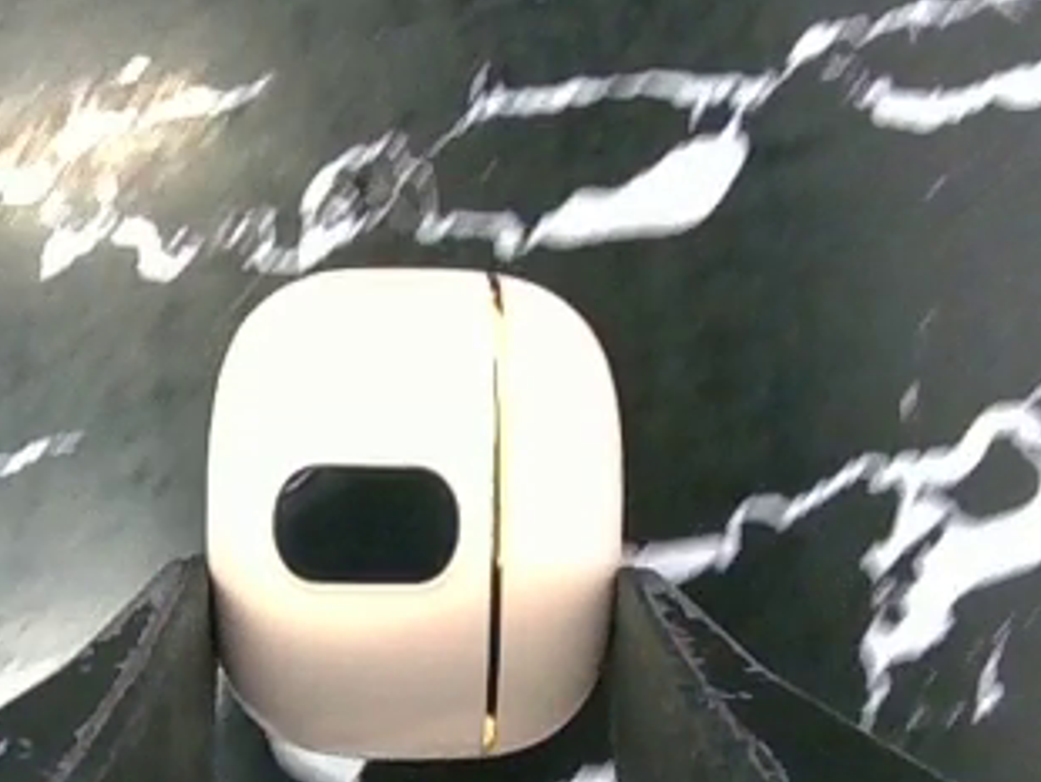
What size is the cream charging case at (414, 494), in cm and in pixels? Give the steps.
Actual size ≈ 5.2 cm
Endpoints: (414, 270), (414, 756)
Apparent size = 756 − 270 = 486 px
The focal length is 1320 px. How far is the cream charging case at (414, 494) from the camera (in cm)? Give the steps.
Distance from the camera = focal length × actual size ÷ apparent size = 1320 × 5.2 ÷ 486 = 14.1 cm
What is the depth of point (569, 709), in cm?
14.2
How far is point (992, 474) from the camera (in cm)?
16.0
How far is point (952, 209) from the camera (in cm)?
15.9
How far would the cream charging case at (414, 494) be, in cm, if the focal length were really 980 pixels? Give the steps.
Distance from the camera = focal length × actual size ÷ apparent size = 980 × 5.2 ÷ 486 = 10.5 cm
